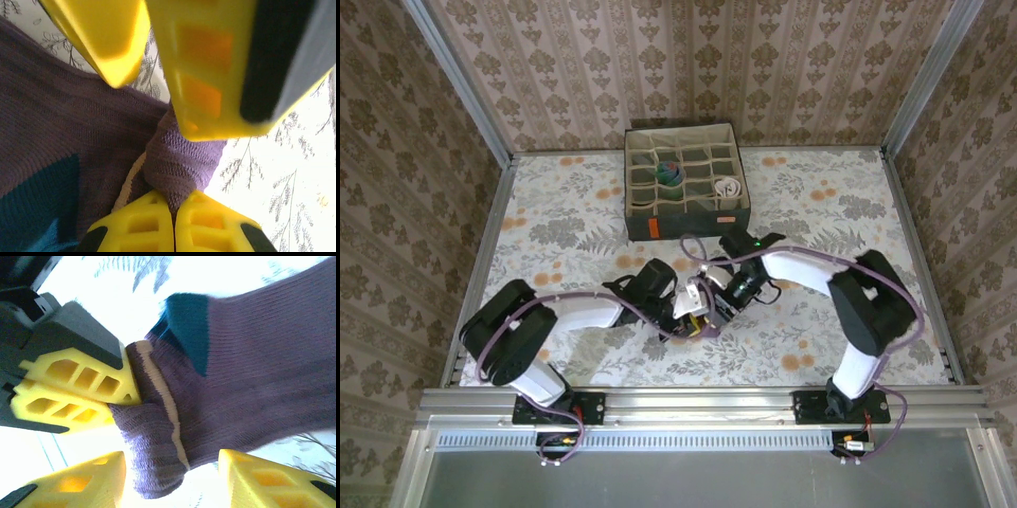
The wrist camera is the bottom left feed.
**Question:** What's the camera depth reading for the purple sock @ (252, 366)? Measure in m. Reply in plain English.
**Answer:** Looks like 0.108 metres.

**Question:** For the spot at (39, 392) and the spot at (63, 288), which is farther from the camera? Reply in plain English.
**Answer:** The farther one is the spot at (63, 288).

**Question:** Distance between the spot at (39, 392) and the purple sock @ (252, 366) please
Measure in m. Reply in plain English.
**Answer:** It comes to 0.102 metres.

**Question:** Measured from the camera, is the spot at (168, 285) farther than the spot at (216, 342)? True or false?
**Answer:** True

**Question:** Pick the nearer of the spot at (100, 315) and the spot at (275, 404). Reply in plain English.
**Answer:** Closer: the spot at (275, 404)

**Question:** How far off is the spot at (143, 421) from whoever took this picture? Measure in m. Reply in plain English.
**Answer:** About 0.111 metres.

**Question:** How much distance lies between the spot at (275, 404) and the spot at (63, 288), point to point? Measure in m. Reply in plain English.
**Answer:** Roughly 0.203 metres in a straight line.

